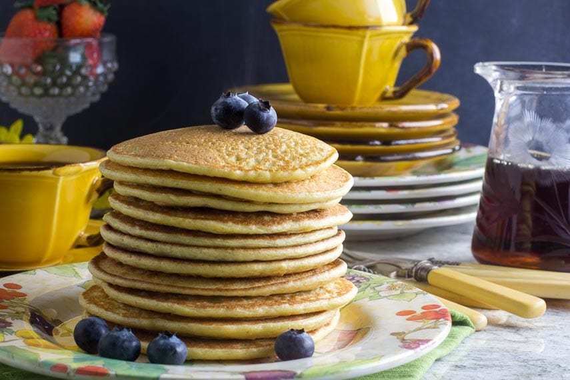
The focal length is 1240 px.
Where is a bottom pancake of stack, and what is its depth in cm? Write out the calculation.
Position in the image: (217, 311)
Endpoints: (79, 301), (349, 301)
Size in pixels = 349 − 79 = 270 px
Real size ≈ 11.4 cm
Depth = focal length × real size / size in pixels = 1240 × 11.4 / 270 = 52.4 cm
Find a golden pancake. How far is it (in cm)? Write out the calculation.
Position in the image: (236, 303)
Endpoints: (108, 295), (354, 295)
Size in pixels = 354 − 108 = 246 px
Real size ≈ 10.4 cm
Depth = focal length × real size / size in pixels = 1240 × 10.4 / 246 = 52.4 cm
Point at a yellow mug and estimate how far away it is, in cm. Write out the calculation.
Position in the image: (351, 62)
Endpoints: (285, 59), (438, 65)
Size in pixels = √((438 − 285)² + (65 − 59)²) = 153 px
Real size ≈ 9.8 cm
Depth = focal length × real size / size in pixels = 1240 × 9.8 / 153 = 79.4 cm
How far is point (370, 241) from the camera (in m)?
0.759
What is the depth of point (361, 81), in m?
0.794
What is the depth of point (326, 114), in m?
0.748
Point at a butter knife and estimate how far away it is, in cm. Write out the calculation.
Position in the image: (461, 285)
Endpoints: (355, 268), (545, 309)
Size in pixels = √((545 − 355)² + (309 − 268)²) = 194 px
Real size ≈ 9.6 cm
Depth = focal length × real size / size in pixels = 1240 × 9.6 / 194 = 61.4 cm
